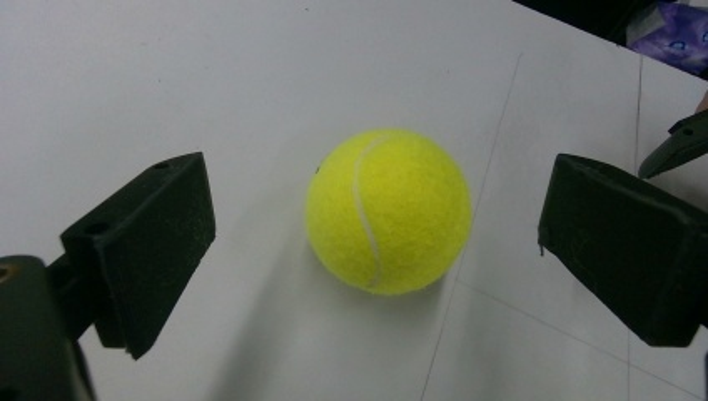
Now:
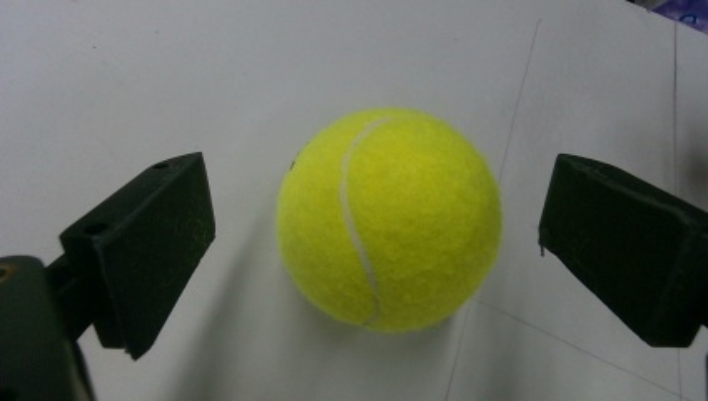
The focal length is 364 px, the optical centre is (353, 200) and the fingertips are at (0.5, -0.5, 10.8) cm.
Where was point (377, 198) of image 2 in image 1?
[379, 191]
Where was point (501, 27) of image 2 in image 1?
[488, 61]
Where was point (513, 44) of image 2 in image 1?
[497, 75]
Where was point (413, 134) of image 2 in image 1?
[404, 147]
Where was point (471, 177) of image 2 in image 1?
[446, 178]
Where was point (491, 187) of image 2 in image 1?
[461, 186]
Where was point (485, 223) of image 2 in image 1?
[455, 209]
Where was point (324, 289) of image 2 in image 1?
[341, 256]
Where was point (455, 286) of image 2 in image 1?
[433, 254]
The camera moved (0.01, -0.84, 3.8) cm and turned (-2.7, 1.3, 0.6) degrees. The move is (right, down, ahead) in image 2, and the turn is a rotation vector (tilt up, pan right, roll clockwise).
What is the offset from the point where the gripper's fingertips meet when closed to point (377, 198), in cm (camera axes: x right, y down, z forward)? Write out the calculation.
Match in image 1: (379, 191)
Lens distortion: small
Without the rotation = (379, 191) rotated by (2.7, -1.3, -0.6) degrees = (371, 174)
Shift in y = 174 − 198 = -24 px
Pixels from centre = 174 − 200 = -26 px
Depth = (focal length × move down − pixels from centre × move ahead) / shift = (364 × (-0.84) − (-26) × 3.8) / (-24) = (-305.76 − (-98.8)) / (-24) = -206.96 / (-24) = 8.6 cm
Right of the camera = (x − centre x) × depth / focal length = (377 − 353) × 8.6 / 364 = 0.6 cm
Down from the camera = (y − centre y) × depth / focal length = (198 − 200) × 8.6 / 364 = 0.0 cm
From the fingertips = (right, down, depth) − fingertips = (0.6, 0.0, 8.6) − (0.5, -0.5, 10.8) = (0.1, 0.5, -2.2) cm
Would the fingertips close on that exact spot? yes
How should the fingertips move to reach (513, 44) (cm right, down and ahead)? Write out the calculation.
Match in image 1: (497, 75)
Lens distortion: small
Without the rotation = (497, 75) rotated by (2.7, -1.3, -0.6) degrees = (489, 55)
Shift in x = 489 − 513 = -24 px
Pixels from centre = 489 − 353 = 136 px
Depth = (focal length × move right − pixels from centre × move ahead) / shift = (364 × 0.01 − 136 × 3.8) / (-24) = (3.64 − 516.8) / (-24) = -513.16 / (-24) = 21.4 cm
Right of the camera ≈ 9.5 cm
Down from the camera ≈ -9.3 cm
From the fingertips = (right, down, depth) − fingertips = (9.5, -9.3, 21.4) − (0.5, -0.5, 10.8) = (9.0, -8.8, 10.6) cm
Would the fingertips close on that exact spot? no
